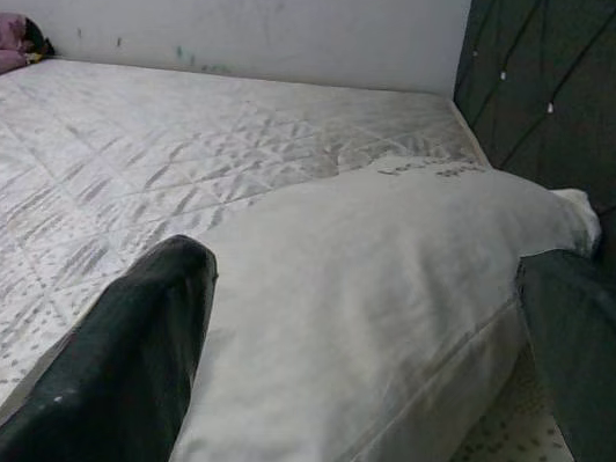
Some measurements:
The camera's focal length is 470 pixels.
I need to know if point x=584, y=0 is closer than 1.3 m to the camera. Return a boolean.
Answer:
True
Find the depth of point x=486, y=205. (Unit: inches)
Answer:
19.1
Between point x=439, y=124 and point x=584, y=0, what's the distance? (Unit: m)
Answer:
0.546
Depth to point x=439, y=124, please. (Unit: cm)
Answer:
120.1
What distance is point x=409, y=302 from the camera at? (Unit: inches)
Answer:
14.1
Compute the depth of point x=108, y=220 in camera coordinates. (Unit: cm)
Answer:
72.9
